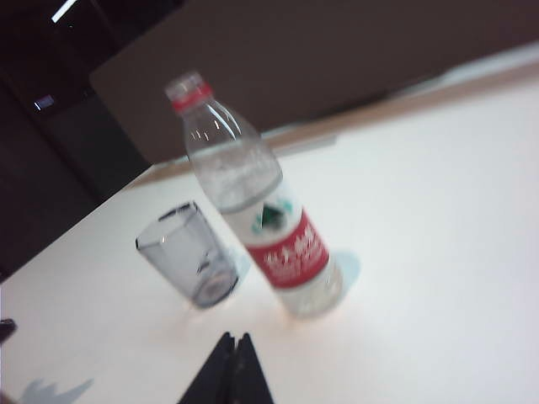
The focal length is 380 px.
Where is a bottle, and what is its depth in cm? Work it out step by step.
Position in the image: (237, 168)
Endpoints: (220, 212), (282, 175)
Size in pixels = √((282 - 220)² + (212 - 175)²) = 72 px
Actual size ≈ 5.5 cm
Depth = focal length × actual size / size in pixels = 380 × 5.5 / 72 = 29.0 cm
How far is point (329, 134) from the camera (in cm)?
71.8
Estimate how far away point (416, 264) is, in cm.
33.0
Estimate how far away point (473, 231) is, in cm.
32.9
